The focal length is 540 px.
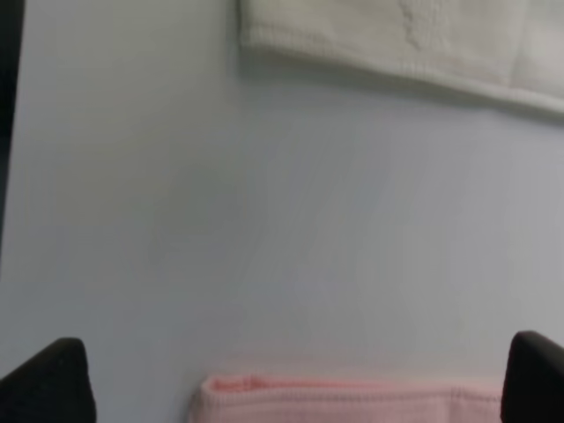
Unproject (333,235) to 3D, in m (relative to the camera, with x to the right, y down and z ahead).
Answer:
(0.021, 0.010, 0.232)

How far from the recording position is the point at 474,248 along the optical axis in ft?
0.792

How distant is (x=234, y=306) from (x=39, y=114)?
0.110 metres

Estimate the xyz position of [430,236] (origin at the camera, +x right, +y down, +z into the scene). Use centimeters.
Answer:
(6.5, 1.0, 23.8)

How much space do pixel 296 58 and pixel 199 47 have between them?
0.127 ft

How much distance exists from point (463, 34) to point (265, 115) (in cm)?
8.8

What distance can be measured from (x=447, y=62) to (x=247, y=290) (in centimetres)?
12.7

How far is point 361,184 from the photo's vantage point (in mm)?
230

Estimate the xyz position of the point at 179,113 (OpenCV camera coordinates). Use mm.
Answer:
(-42, -40, 217)

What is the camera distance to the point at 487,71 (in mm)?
228

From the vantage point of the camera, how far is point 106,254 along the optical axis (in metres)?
0.222

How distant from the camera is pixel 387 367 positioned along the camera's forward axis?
245mm

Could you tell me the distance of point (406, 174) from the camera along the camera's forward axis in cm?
23.1

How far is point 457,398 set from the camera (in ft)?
0.820

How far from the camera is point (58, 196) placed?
0.712 ft

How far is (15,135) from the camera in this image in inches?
8.36

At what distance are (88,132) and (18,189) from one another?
3.6 cm

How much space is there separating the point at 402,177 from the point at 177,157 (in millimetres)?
95
